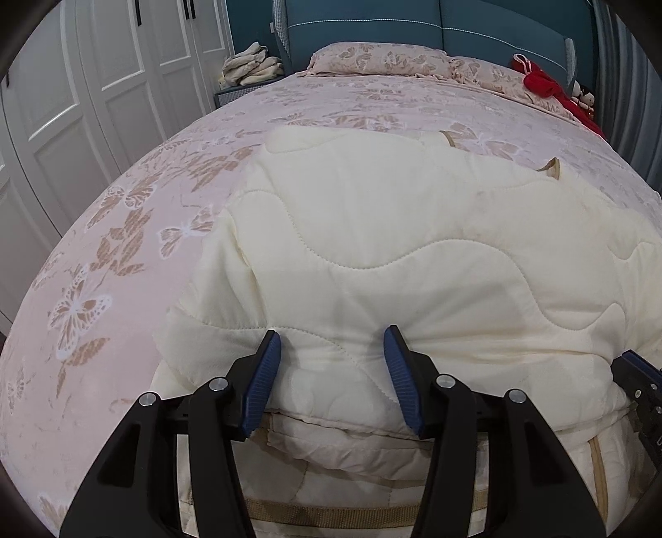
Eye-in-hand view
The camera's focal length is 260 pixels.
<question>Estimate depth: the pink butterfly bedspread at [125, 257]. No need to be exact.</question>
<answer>I'd say 19 cm.</answer>
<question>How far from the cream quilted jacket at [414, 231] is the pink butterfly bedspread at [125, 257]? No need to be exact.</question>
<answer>Just about 25 cm.</answer>
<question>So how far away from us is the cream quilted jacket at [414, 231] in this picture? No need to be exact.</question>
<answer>Close to 12 cm.</answer>
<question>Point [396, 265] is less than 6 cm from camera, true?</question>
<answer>No</answer>
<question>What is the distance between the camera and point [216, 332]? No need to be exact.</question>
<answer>Close to 10 cm.</answer>
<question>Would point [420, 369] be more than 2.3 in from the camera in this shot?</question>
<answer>Yes</answer>
